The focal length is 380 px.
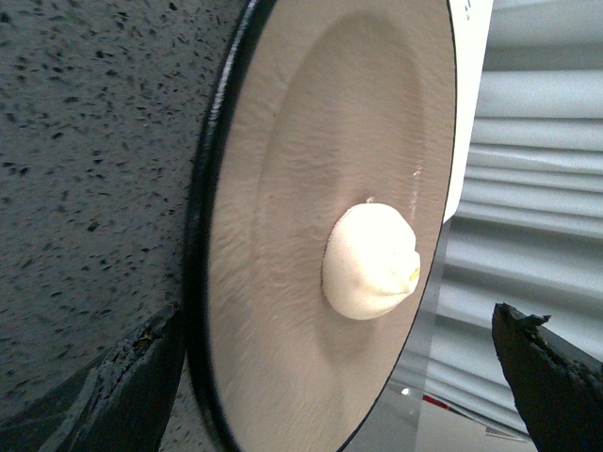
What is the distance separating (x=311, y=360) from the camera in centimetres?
16.9

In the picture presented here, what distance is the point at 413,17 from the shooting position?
0.16 meters

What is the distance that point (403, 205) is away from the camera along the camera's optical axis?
23.9 cm

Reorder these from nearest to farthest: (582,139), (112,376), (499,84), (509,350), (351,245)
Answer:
1. (112,376)
2. (509,350)
3. (351,245)
4. (582,139)
5. (499,84)

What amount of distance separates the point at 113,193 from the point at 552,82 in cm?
55.2

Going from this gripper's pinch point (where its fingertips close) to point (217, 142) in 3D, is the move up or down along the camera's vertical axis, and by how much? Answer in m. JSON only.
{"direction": "up", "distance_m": 0.039}

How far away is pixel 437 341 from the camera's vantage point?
2.187 feet

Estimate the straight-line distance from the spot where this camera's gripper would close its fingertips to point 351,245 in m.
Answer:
0.07

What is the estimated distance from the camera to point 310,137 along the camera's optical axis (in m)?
0.15

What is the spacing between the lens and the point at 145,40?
0.11 meters

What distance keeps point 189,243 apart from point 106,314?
0.06 metres

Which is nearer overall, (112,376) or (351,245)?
(112,376)

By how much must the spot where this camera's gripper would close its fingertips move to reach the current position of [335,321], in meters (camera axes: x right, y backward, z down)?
(0.010, -0.094, 0.025)

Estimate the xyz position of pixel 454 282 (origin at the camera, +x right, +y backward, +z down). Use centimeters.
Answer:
(26.1, -64.0, 8.8)

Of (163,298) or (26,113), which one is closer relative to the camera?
(26,113)

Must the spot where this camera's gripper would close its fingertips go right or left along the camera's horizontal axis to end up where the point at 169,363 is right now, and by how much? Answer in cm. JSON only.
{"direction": "left", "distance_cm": 4.0}

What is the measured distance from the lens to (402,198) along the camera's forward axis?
9.35 inches

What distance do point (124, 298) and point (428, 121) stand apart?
185 millimetres

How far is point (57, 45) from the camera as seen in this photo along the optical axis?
0.287ft

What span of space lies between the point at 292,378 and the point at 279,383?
0.049 feet

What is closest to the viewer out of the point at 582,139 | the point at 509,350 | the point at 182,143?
the point at 509,350

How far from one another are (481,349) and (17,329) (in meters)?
0.68

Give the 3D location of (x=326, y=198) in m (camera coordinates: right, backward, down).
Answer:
(0.011, -0.168, -0.015)

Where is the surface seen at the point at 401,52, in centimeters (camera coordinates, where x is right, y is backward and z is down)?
(4.6, -17.2, -8.3)

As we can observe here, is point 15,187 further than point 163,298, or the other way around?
point 163,298

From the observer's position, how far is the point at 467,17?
418mm

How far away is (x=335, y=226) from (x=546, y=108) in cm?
45.5
